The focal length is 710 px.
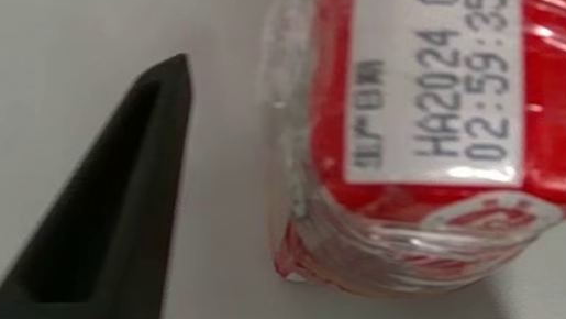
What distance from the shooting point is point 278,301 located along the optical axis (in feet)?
0.471

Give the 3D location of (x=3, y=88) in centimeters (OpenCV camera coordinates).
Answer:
(-5.8, -1.5, 15.2)

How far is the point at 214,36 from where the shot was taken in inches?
6.17

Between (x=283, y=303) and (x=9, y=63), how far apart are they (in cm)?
7.7

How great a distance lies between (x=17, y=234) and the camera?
14.4 centimetres

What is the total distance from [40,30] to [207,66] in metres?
0.037

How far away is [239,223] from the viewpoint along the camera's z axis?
14.7 centimetres

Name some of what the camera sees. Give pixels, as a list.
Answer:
- milk [469,23]

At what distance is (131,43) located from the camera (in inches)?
6.11

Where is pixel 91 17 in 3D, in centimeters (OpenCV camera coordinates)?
(-4.2, -3.1, 15.7)

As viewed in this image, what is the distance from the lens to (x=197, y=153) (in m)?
0.150

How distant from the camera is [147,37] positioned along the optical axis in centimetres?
15.6

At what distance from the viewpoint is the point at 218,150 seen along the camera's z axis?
0.494 feet

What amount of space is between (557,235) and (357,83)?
3.93 inches
